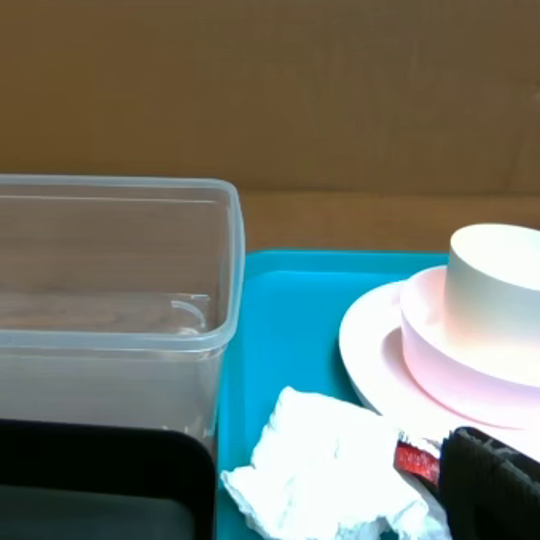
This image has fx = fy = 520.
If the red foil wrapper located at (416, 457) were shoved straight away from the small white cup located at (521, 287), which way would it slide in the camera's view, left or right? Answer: left
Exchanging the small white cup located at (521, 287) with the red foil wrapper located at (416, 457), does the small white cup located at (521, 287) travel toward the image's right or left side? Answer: left
